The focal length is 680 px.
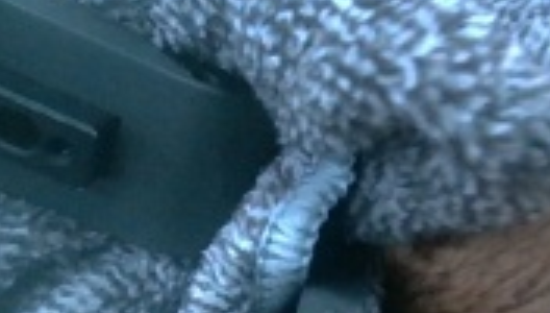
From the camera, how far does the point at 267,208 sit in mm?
90

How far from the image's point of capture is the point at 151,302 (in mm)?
100

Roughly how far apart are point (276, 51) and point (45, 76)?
0.025 metres

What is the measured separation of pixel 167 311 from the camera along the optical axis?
0.100 meters

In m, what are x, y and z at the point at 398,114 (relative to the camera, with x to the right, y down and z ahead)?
(0.015, -0.005, 0.080)

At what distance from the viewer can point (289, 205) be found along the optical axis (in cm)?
8.8

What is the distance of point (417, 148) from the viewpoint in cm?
8.4

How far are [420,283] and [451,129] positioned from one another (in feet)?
0.079

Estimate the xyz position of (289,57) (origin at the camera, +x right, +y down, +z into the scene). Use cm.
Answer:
(0.2, -1.2, 8.4)

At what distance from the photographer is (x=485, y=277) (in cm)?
8.9

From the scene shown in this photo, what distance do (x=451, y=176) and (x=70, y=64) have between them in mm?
45

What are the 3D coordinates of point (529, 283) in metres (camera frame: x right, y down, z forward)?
(0.031, 0.015, 0.079)

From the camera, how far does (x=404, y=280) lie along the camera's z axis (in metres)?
0.086

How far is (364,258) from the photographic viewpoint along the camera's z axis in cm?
8.4

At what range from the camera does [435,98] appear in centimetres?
7.8

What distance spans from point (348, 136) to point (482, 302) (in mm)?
29
